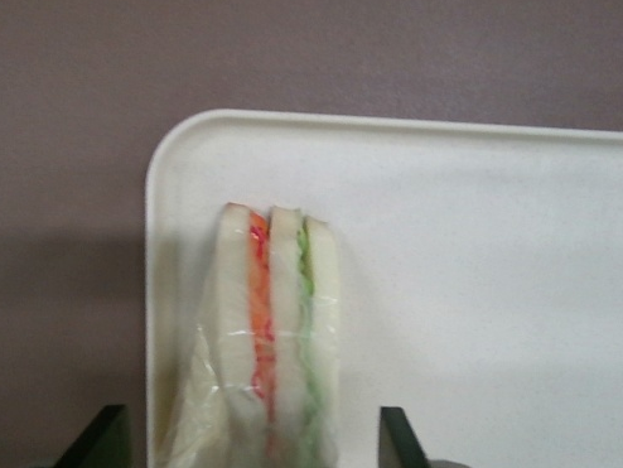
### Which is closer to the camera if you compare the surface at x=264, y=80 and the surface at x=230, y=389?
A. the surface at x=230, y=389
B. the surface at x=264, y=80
A

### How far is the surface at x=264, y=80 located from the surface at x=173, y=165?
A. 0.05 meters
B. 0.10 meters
A

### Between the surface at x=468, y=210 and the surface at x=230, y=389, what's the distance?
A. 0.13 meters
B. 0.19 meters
A

